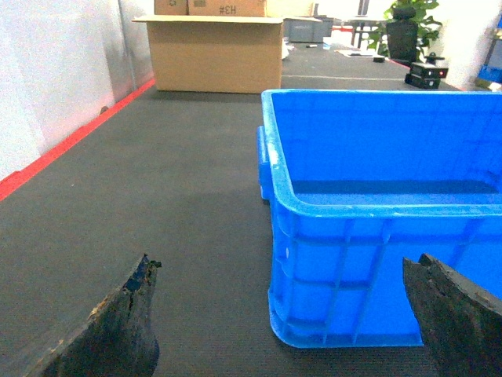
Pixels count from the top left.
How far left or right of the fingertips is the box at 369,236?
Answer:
Approximately 72 mm right.
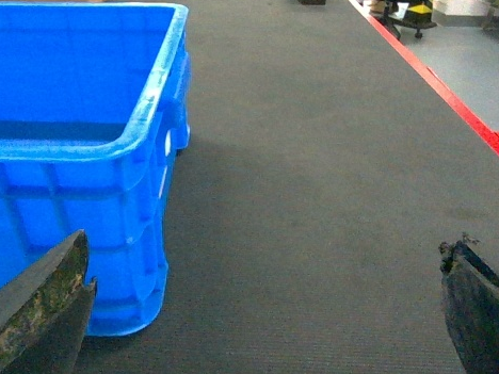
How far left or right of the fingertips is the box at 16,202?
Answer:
Approximately 132 mm left.
